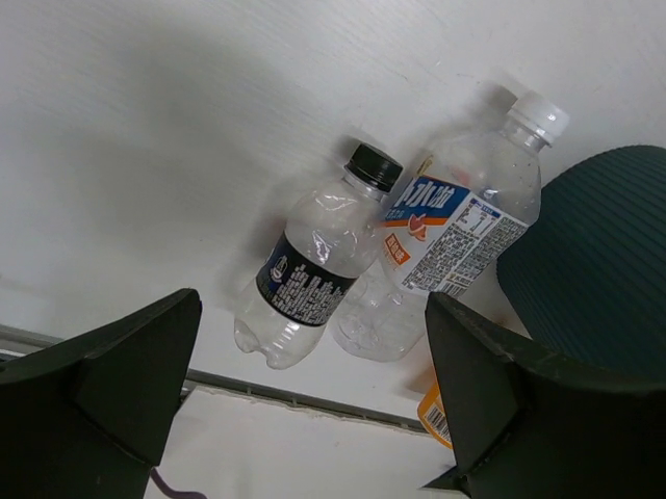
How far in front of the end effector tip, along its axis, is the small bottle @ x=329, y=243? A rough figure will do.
Looks like 0.07 metres.
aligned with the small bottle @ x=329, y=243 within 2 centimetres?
no
